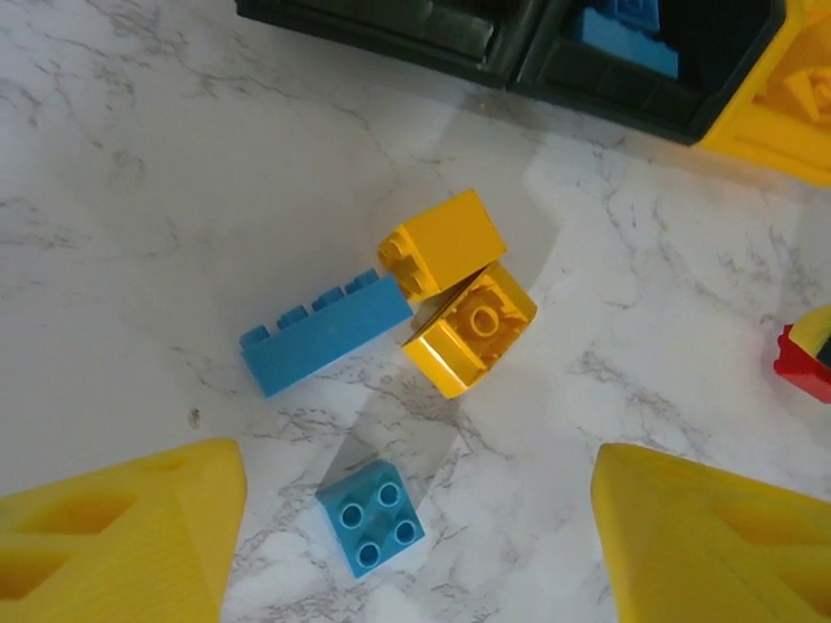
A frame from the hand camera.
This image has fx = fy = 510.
Prompt: Which is safer from a crop that removes the bottom part of the photo, the small blue lego @ (604,33) or the smooth yellow brick @ (451,240)?
A) the smooth yellow brick
B) the small blue lego
Response: B

Prompt: Rotate the picture so its left edge becomes the top. Is the red lego @ (795,364) now below or above the small blue lego @ (604,33)?
A) above
B) below
Response: B

Prompt: Is a small rightward camera yaw a good way to centre the red lego @ (795,364)?
A) no
B) yes
Response: B

Prompt: Should I tell a person facing the camera to turn to their right from the small blue lego @ (604,33) to find the long blue lego @ (344,321)?
A) yes
B) no
Response: A

